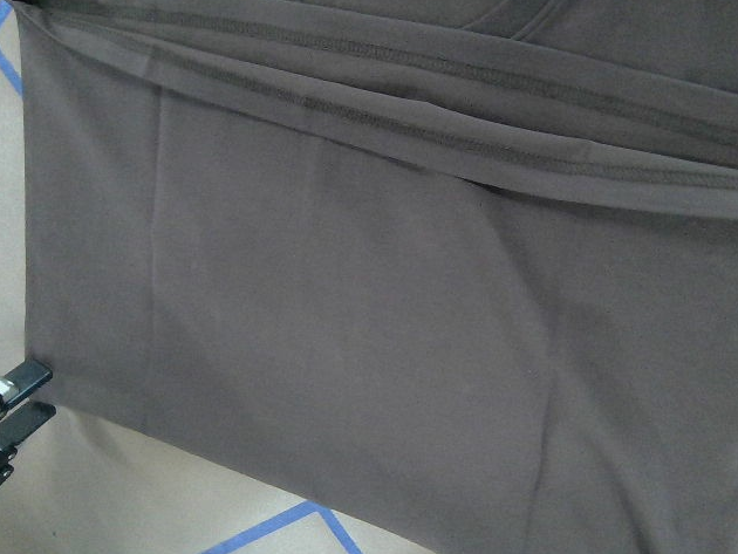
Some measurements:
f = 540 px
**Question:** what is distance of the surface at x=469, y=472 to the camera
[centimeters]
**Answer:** 34.0 centimeters.

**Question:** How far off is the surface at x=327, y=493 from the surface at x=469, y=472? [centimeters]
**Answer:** 10.4 centimeters.

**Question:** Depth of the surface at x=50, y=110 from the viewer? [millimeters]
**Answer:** 370 millimeters.

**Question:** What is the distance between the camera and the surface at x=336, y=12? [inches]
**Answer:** 11.5 inches.

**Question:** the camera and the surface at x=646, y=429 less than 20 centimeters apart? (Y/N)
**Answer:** N.

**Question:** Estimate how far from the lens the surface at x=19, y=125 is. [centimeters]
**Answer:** 38.3 centimeters.

